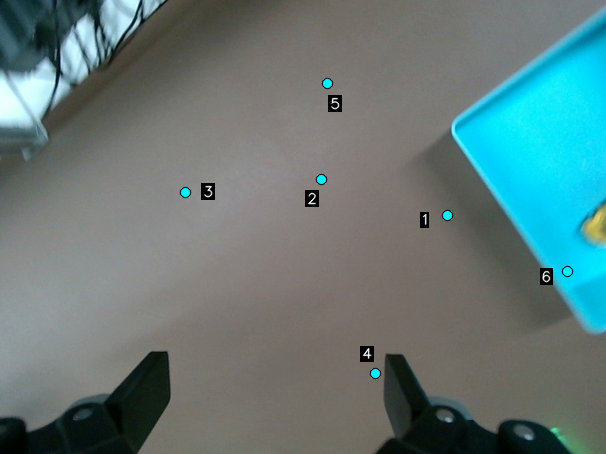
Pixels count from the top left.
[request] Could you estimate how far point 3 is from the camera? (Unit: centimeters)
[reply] approximately 66.4 centimetres
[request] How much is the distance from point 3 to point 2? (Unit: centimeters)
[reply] approximately 25.4 centimetres
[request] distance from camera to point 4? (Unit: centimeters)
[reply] approximately 65.7 centimetres
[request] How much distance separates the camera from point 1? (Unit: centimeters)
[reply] approximately 56.0 centimetres
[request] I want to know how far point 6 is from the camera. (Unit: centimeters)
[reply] approximately 53.7 centimetres
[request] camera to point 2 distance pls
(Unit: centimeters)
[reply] approximately 59.5 centimetres
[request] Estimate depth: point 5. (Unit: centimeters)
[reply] approximately 55.6 centimetres
